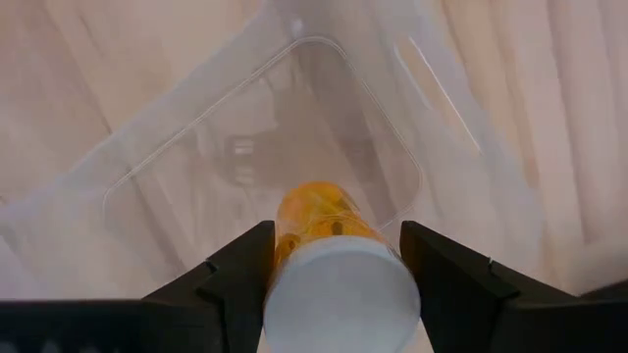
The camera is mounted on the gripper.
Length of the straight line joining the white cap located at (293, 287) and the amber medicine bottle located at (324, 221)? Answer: 2.5 cm.
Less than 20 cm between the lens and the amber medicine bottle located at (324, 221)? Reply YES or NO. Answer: YES.
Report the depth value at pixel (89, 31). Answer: 16.9 cm.
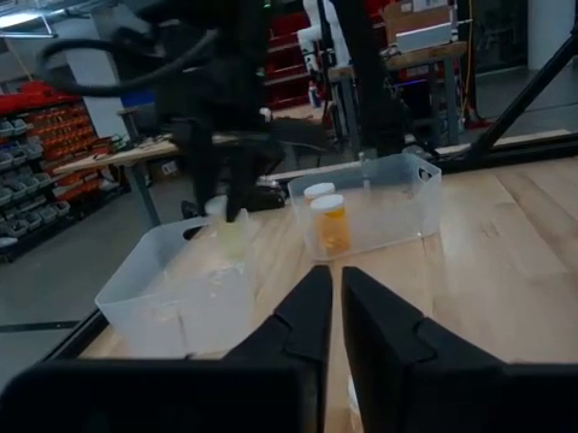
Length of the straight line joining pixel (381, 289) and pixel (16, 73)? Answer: 623.7 cm.
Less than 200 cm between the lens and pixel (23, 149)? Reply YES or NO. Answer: NO.
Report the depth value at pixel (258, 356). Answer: 5.9 cm.
